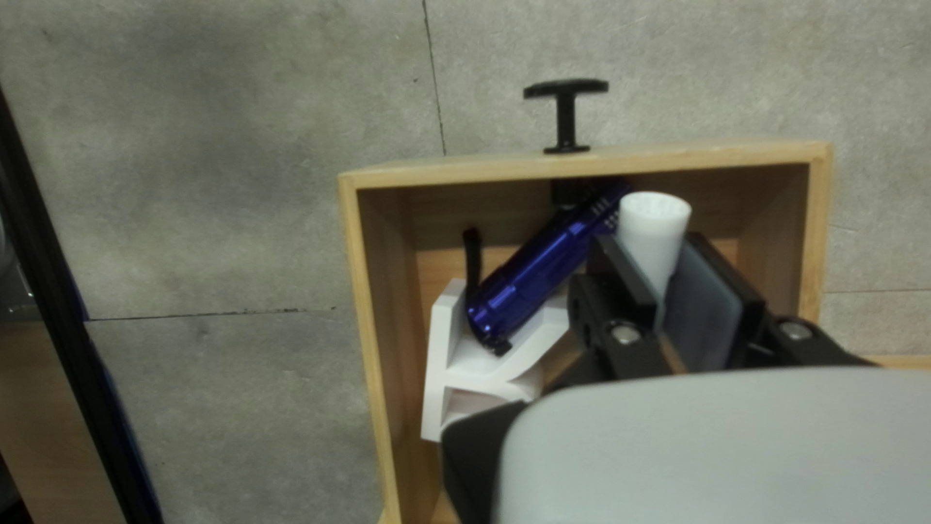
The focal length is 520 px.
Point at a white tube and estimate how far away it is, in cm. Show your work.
Location: (654, 227)
Opposite edges: (620, 247), (676, 263)
Span in the image = sqrt((676 - 620)^2 + (263 - 247)^2) = 58 px
Actual span ≈ 1.7 cm
Depth = focal length * actual span / span in the image = 520 * 1.7 / 58 = 15.2 cm
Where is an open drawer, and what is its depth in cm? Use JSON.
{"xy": [583, 165], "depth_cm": 16.9}
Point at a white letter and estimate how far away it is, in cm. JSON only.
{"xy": [443, 334], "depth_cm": 22.7}
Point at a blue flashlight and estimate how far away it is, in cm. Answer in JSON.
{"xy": [543, 263], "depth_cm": 21.7}
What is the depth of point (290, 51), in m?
0.318
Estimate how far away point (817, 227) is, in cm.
16.7
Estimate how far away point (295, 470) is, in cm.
45.2
